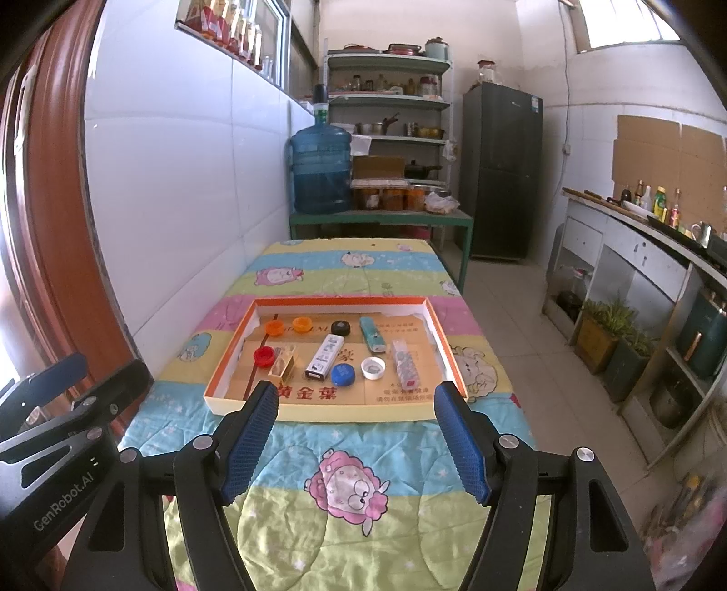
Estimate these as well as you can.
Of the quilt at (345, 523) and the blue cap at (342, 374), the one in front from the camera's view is the quilt.
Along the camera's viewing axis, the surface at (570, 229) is 112 centimetres out.
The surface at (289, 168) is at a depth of 107 centimetres.
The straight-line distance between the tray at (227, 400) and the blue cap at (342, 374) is 14 centimetres.
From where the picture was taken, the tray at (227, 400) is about 27 centimetres away.
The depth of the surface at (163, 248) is 36 centimetres.
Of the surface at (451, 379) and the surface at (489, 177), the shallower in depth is the surface at (451, 379).
